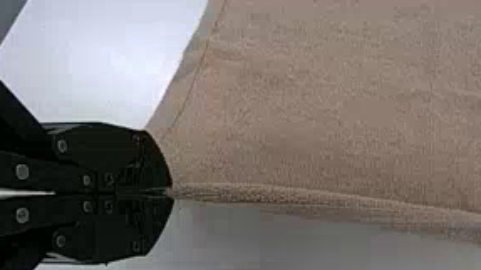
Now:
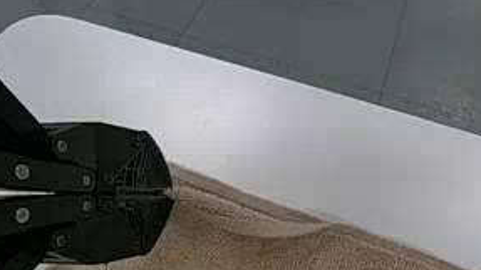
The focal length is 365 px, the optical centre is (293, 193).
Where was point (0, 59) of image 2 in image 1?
out of view
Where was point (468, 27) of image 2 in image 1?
out of view
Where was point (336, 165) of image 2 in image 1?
out of view
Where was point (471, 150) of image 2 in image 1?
out of view
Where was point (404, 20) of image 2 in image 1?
out of view
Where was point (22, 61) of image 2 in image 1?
out of view
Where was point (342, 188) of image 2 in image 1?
out of view
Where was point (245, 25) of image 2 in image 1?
out of view
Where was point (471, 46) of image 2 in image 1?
out of view
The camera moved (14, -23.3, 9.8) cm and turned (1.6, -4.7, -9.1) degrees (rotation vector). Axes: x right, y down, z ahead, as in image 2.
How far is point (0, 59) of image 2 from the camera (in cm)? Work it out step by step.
In image 1: out of view, so can't triangulate
Estimated depth ≈ 28.2 cm
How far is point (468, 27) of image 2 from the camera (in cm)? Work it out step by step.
In image 1: out of view, so can't triangulate
Estimated depth ≈ 157.2 cm
